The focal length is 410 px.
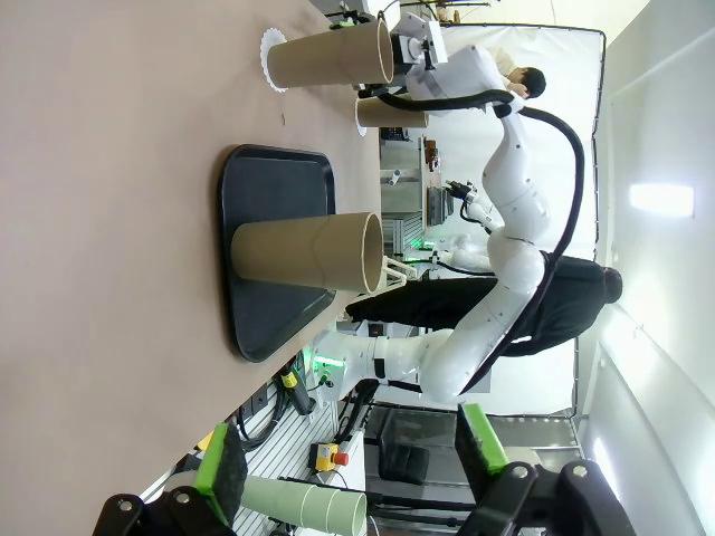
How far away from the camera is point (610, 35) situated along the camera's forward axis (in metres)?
2.828

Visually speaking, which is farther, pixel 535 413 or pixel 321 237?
pixel 535 413

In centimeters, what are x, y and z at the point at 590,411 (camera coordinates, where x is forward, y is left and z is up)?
(333.0, -233.5, -131.3)

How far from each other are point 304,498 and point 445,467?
107.77 inches

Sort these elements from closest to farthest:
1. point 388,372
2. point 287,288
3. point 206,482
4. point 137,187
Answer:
1. point 206,482
2. point 137,187
3. point 287,288
4. point 388,372

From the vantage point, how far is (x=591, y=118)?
107.61 inches

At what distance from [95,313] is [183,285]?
0.114 m

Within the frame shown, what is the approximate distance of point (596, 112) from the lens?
269.2 cm

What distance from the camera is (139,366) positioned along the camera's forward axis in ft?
1.019

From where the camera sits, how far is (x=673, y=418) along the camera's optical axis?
2002 millimetres

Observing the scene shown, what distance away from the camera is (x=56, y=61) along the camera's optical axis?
0.647 feet

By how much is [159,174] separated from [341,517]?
0.578m

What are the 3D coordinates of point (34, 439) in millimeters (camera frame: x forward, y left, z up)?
(198, 214, -110)

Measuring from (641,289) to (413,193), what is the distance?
1.984 m

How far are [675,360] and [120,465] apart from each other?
303.3 cm

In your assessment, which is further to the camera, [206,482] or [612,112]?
[612,112]

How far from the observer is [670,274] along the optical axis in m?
2.240

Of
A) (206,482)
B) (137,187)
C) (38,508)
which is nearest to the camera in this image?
(206,482)

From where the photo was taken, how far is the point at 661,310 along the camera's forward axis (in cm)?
233.1

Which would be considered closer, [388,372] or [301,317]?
[301,317]

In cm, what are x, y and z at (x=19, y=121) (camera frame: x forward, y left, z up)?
(18.1, 20.9, 9.8)

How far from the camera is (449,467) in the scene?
2958 millimetres

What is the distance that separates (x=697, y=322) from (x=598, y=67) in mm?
2095
